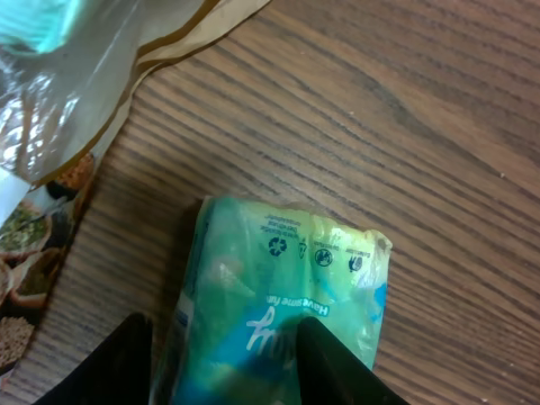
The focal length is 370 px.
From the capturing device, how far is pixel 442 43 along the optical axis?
0.441ft

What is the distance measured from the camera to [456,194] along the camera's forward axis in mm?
132

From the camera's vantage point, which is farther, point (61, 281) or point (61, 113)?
point (61, 281)

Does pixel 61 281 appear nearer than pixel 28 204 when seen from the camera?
No

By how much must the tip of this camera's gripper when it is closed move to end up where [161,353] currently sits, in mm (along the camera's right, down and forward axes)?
(-22, 10, 10)

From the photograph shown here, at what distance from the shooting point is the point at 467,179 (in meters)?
0.13

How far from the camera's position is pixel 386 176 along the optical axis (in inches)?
4.99

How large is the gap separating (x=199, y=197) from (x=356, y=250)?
4.9 cm

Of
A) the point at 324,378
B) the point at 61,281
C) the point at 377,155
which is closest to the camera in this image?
the point at 324,378

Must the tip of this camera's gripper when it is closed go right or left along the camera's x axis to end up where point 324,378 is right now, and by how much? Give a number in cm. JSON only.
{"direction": "right", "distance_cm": 2.0}

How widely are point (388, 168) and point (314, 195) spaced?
2.8 cm

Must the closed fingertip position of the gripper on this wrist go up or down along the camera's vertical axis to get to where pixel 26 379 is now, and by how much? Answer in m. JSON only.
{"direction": "down", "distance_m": 0.018}

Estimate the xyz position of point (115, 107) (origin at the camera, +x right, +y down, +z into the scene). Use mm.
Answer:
(-40, -25, 90)

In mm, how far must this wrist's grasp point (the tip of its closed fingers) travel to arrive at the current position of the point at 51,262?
54

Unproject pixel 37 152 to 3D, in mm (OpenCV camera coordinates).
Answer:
(-52, -11, 76)

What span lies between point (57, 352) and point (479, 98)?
163 millimetres

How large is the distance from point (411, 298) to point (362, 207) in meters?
0.03

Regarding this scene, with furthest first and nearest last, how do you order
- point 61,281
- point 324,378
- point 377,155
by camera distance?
point 377,155 > point 61,281 > point 324,378

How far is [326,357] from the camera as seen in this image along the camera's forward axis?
7.3 cm

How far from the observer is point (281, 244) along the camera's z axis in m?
0.09

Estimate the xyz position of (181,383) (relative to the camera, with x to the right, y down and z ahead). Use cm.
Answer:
(-2.0, 4.2, 8.3)

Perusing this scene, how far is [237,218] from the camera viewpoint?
8.7 cm

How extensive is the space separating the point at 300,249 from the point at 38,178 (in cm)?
6.3

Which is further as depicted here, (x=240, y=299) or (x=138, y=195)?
(x=138, y=195)

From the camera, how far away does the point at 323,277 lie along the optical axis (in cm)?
9.2

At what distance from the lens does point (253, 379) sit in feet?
0.28

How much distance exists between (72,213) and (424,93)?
0.395 ft
